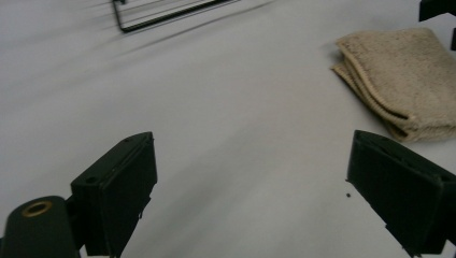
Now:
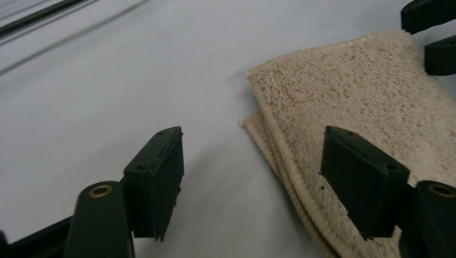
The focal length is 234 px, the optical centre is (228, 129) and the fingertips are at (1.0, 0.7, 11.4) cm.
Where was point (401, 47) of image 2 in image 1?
[428, 36]
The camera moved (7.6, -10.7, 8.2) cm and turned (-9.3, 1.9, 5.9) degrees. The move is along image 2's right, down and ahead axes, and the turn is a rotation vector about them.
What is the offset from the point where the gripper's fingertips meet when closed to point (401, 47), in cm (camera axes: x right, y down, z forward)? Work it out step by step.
Match in image 1: (428, 36)
Lens distortion: small
With the camera's turn undone = (428, 36) rotated by (9.3, -1.9, -5.9) degrees = (419, -30)
Shift in y = -30 - 47 = -77 px
Pixels from centre = -30 - 129 = -159 px
Depth = (focal length · move down - pixels from centre · move ahead) / shift = (234 · (-10.7) - (-159) · 8.2) / (-77) = (-2503.8 - (-1303.8)) / (-77) = -1200 / (-77) = 15.6 cm
Right of the camera ≈ 11.7 cm
Down from the camera ≈ -5.5 cm
From the fingertips = (right, down, depth) - fingertips = (11.7, -5.5, 15.6) - (1.0, 0.7, 11.4) = (10.7, -6.2, 4.2) cm
If I closed now, would that point be between the fingertips? no
